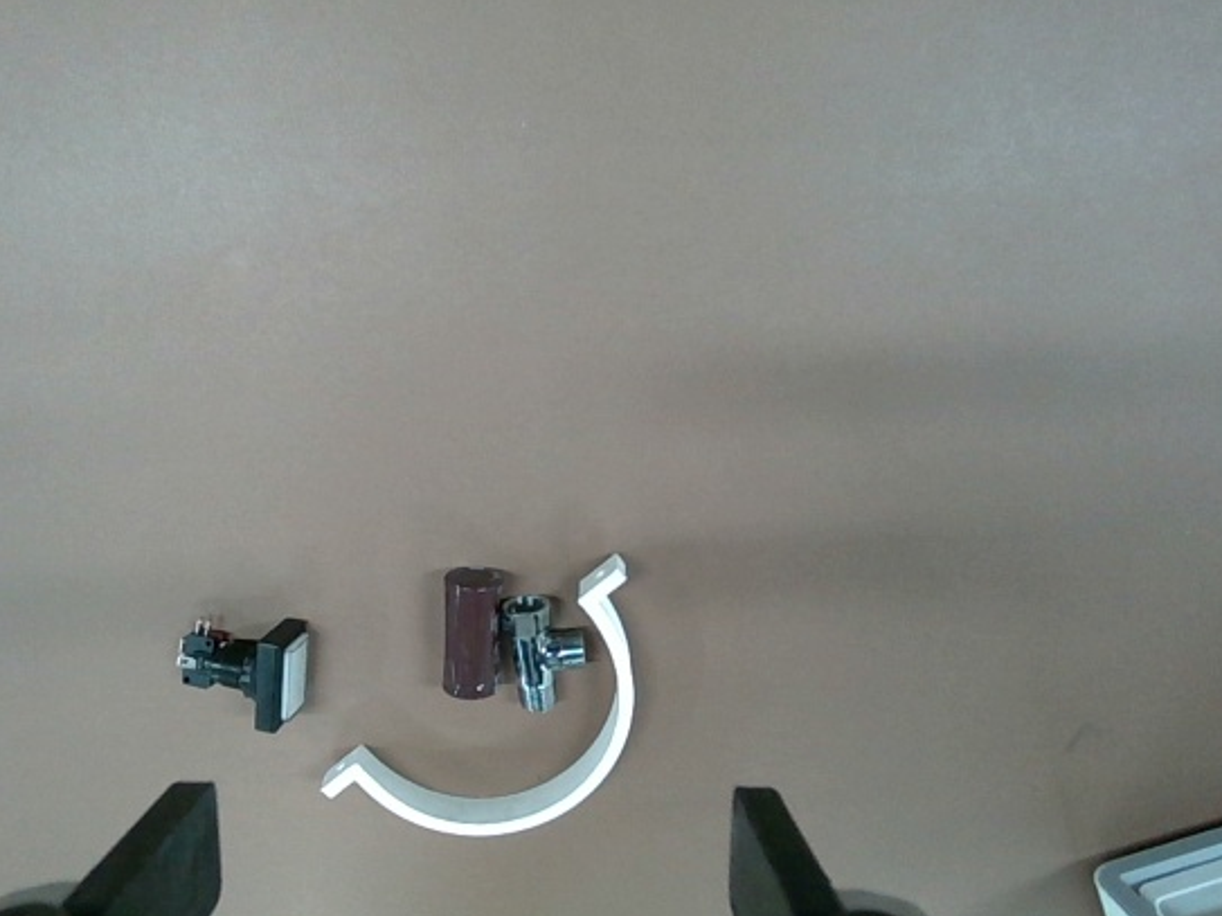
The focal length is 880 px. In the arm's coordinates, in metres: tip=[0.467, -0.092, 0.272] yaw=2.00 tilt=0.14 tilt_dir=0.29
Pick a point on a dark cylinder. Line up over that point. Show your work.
Dark cylinder: at (473, 586)
Going straight down, the gripper lands at: (519, 502)
Gap right in the picture ≈ -0.022 m
Gap up in the picture ≈ -0.036 m
Picture right, in the arm's axes = (cos(yaw), sin(yaw)) = (cos(2.00), sin(2.00)) = (-0.416, 0.909)
Picture up, in the arm's axes = (-sin(yaw), cos(yaw)) = (-0.909, -0.416)
Move = gap right × picture right + gap up × picture up = -0.022 × (-0.416, 0.909) + (-0.036) × (-0.909, -0.416) = (0.042, -0.005) m
Goal = tip + move = (0.467, -0.092) + (0.042, -0.005) = (0.509, -0.097) m
Distance to move = √(0.042² + (-0.005)²) = 0.042 m
Lined up already (within 0.02 m)? 0.042 ≥ 0.02, so no
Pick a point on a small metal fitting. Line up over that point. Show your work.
Small metal fitting: at (545, 651)
Going straight down, the gripper lands at: (519, 502)
Gap right in the picture ≈ 0.011 m
Gap up in the picture ≈ -0.073 m
Picture right, in the arm's axes = (cos(yaw), sin(yaw)) = (cos(2.00), sin(2.00)) = (-0.416, 0.909)
Picture up, in the arm's axes = (-sin(yaw), cos(yaw)) = (-0.909, -0.416)
Move = gap right × picture right + gap up × picture up = 0.011 × (-0.416, 0.909) + (-0.073) × (-0.909, -0.416) = (0.062, 0.040) m
Goal = tip + move = (0.467, -0.092) + (0.062, 0.040) = (0.529, -0.052) m
Distance to move = √(0.062² + 0.040²) = 0.074 m
Lined up already (within 0.02 m)? 0.074 ≥ 0.02, so no
